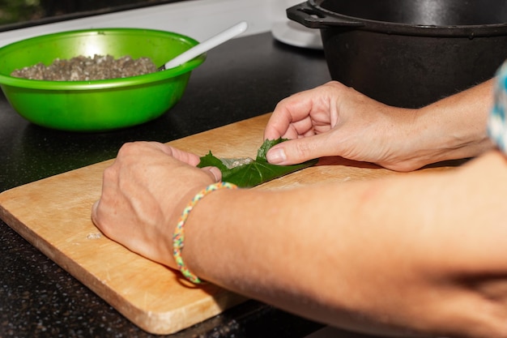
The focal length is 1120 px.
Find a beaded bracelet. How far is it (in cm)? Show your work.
Position in the image: (181, 228)
Edges: (178, 268), (210, 184)
Span in pixels = sqrt((210 - 178)^2 + (268 - 184)^2) = 90 px
Physical span ≈ 6.1 cm
Depth = focal length * physical span / span in pixels = 1120 * 6.1 / 90 = 75.9 cm
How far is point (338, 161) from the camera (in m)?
0.971
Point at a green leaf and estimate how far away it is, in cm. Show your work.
Position in the image: (252, 167)
Edges: (198, 166), (317, 161)
Span in pixels = sqrt((317 - 198)^2 + (166 - 161)^2) = 119 px
Physical span ≈ 9.9 cm
Depth = focal length * physical span / span in pixels = 1120 * 9.9 / 119 = 93.2 cm
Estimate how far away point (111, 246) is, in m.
0.841
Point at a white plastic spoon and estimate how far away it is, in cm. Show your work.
Position in the image: (205, 45)
Edges: (159, 70), (247, 24)
Span in pixels = sqrt((247 - 159)^2 + (70 - 24)^2) = 99 px
Physical span ≈ 9.3 cm
Depth = focal length * physical span / span in pixels = 1120 * 9.3 / 99 = 105.2 cm
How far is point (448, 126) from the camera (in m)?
0.928
